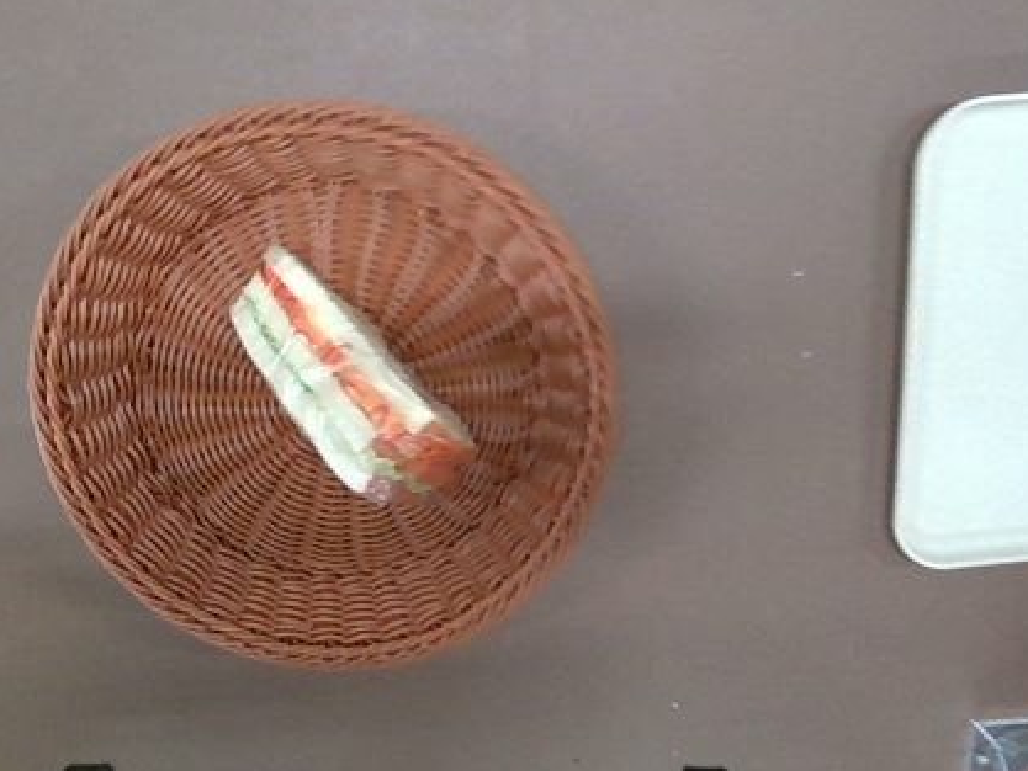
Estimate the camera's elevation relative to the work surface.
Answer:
The lens's height over the work surface is 521 mm.
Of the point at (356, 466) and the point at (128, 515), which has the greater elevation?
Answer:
Of the point at (356, 466) and the point at (128, 515), the point at (356, 466) is higher.
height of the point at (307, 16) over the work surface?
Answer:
Relative to the work surface, the height of the point at (307, 16) is 0 mm.
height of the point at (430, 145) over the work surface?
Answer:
Relative to the work surface, the height of the point at (430, 145) is 51 mm.
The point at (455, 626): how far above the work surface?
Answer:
The point at (455, 626) is 58 mm above the work surface.
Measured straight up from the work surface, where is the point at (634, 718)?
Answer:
Measured up from the work surface, the point at (634, 718) is at 0 mm.
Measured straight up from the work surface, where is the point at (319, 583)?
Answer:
Measured up from the work surface, the point at (319, 583) is at 15 mm.
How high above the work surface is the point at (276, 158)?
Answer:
Relative to the work surface, the height of the point at (276, 158) is 31 mm.
